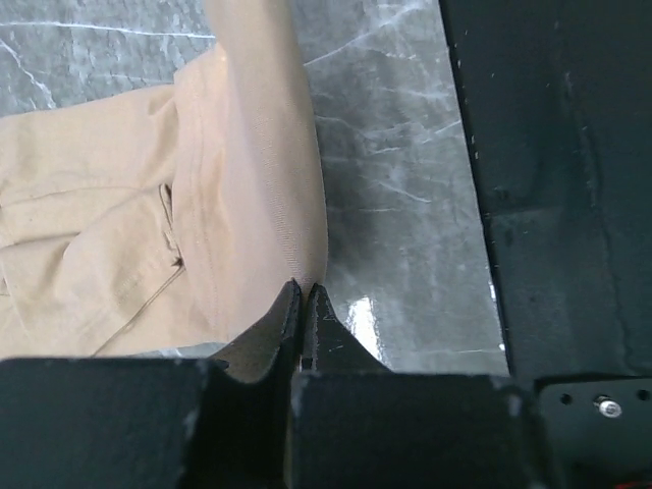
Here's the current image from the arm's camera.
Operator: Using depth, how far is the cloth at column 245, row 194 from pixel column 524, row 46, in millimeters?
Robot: 208mm.
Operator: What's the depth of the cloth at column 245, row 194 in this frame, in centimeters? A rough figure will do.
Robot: 28cm.
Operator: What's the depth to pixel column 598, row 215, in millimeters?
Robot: 241mm.
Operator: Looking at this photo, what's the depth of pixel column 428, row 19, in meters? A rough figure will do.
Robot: 0.27m.
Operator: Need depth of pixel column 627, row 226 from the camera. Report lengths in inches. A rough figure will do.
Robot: 9in.
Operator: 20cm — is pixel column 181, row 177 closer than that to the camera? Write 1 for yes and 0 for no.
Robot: 0
